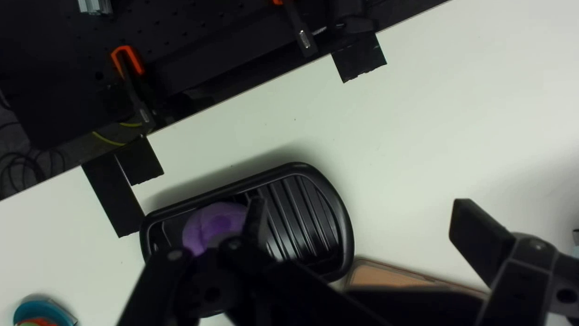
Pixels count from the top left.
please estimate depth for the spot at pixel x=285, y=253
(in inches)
17.0
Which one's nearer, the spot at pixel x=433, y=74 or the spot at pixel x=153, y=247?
spot at pixel x=433, y=74
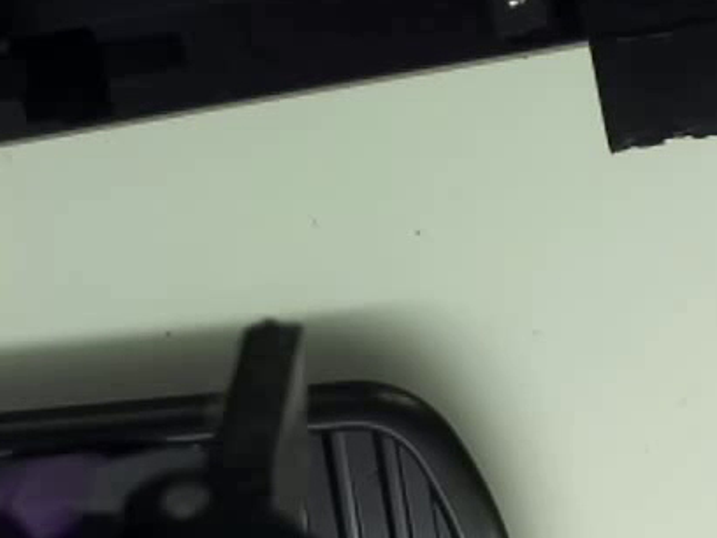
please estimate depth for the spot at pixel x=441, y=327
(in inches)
16.9
